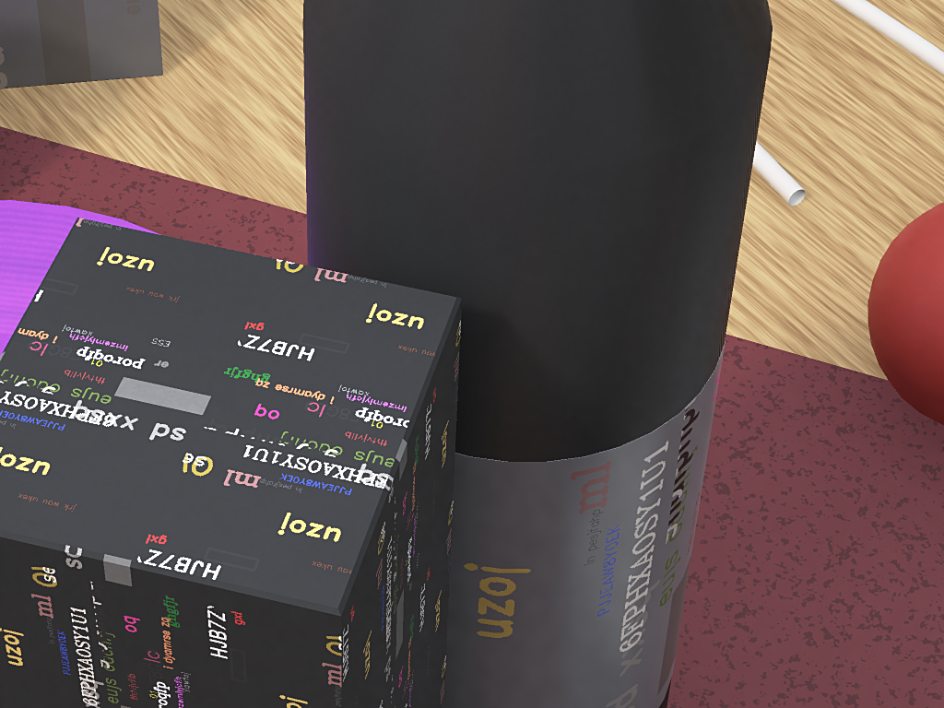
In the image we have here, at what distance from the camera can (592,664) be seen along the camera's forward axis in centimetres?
53.5

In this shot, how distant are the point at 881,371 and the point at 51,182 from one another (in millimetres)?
263

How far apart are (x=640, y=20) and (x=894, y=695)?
273 mm

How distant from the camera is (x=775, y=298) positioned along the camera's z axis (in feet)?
2.423

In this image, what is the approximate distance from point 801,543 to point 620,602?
0.156 m

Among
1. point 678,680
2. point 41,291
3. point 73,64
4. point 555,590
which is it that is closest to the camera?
point 41,291

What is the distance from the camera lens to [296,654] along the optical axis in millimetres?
398

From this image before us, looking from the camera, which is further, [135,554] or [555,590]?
[555,590]

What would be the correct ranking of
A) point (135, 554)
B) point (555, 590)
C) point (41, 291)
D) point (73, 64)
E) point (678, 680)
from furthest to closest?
point (73, 64)
point (678, 680)
point (555, 590)
point (41, 291)
point (135, 554)

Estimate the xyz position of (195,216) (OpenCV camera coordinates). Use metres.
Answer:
(-0.086, -0.043, 0.752)

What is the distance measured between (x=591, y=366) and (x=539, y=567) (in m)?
0.060

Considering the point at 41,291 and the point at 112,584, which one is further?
the point at 41,291

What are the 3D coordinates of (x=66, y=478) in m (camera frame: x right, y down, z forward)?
(-0.067, 0.021, 0.404)

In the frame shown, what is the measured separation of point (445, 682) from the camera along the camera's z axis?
53.6 cm

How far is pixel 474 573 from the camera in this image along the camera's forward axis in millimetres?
507

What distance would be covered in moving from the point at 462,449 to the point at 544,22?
0.328ft

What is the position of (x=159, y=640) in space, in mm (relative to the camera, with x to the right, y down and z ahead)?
(-52, 48, 405)

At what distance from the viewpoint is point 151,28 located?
78.5 centimetres

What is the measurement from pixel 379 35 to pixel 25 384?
0.286 feet

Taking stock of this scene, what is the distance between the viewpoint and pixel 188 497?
1.320 feet

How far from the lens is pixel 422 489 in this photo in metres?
0.440

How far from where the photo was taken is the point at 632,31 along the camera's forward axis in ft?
1.377

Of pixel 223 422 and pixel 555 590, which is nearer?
pixel 223 422
